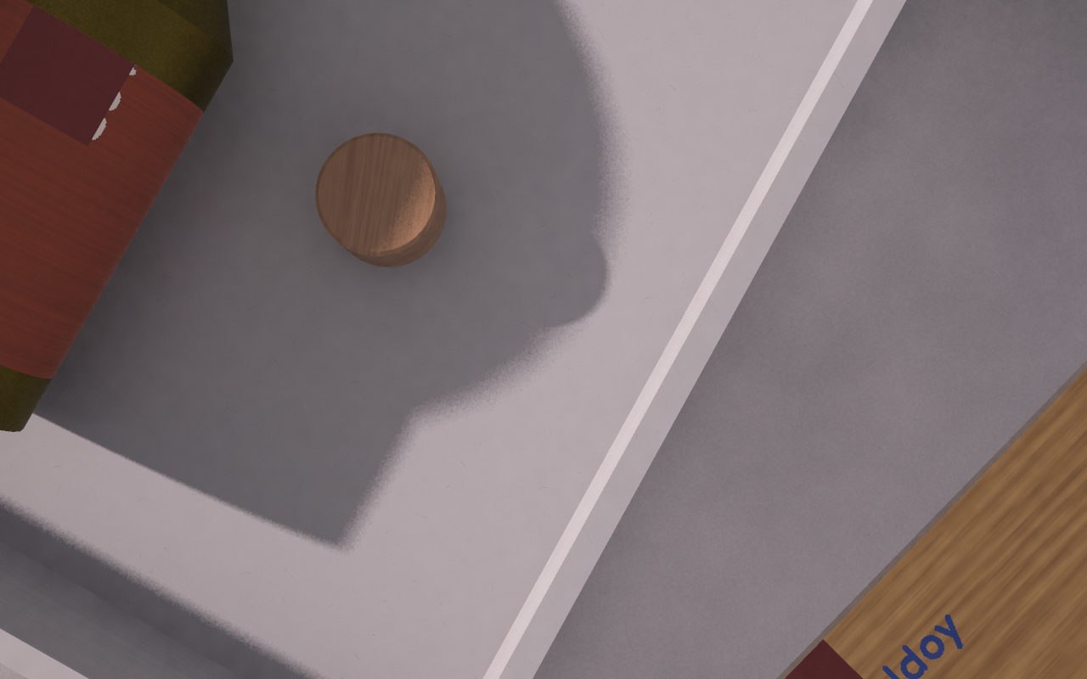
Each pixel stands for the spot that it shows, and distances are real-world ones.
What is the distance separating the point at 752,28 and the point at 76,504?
22.2cm

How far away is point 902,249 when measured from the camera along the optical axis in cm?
43.0

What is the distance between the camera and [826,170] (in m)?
0.431

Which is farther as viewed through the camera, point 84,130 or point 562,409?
point 562,409

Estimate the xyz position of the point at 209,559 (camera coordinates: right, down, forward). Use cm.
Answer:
(-8.9, 5.8, 42.3)

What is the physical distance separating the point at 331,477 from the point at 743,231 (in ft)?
0.439

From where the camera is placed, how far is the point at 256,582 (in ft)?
1.387

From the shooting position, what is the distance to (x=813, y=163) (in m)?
0.355

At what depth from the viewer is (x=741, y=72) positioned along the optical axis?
429mm

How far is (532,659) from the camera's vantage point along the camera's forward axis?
1.148 ft

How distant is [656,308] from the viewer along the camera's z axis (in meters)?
0.426

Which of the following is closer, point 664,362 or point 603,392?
point 664,362

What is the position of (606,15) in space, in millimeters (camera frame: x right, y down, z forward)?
(17, -87, 430)

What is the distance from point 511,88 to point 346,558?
5.24 inches

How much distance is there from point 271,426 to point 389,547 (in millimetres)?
45

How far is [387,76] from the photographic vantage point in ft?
1.409

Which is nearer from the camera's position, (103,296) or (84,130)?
(84,130)
